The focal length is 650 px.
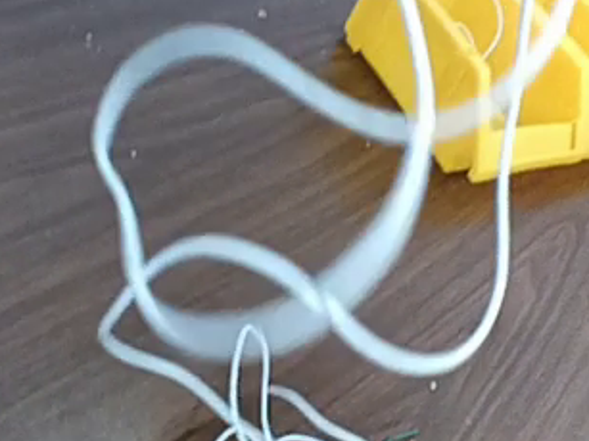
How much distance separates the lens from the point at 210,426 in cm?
25.2

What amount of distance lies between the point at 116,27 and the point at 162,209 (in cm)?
14.8

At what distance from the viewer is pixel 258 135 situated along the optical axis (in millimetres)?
371

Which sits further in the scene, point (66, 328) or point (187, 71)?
point (187, 71)

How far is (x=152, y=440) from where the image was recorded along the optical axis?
24.0cm

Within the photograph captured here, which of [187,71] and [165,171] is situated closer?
[165,171]

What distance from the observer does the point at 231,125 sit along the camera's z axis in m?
0.368

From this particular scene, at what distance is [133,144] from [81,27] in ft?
0.343

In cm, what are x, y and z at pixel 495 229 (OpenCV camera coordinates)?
(12.6, 0.6, 39.2)

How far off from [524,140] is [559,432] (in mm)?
183

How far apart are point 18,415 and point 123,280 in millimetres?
79

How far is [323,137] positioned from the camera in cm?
38.9

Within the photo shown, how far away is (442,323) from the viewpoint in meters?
0.329

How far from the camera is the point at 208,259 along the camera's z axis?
0.304m

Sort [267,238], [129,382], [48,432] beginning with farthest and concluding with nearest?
1. [267,238]
2. [129,382]
3. [48,432]

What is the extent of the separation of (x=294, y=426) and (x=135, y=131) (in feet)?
0.579

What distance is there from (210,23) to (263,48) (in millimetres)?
41

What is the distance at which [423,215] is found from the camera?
1.235 feet

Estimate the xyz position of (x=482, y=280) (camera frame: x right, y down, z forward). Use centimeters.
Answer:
(10.8, 3.5, 35.9)

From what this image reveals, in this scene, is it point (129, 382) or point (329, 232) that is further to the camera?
point (329, 232)

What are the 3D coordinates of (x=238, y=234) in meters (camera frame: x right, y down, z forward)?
(-0.028, 0.007, 0.320)

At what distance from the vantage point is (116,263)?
28.4 cm

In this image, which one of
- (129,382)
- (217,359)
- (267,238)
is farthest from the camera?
(267,238)
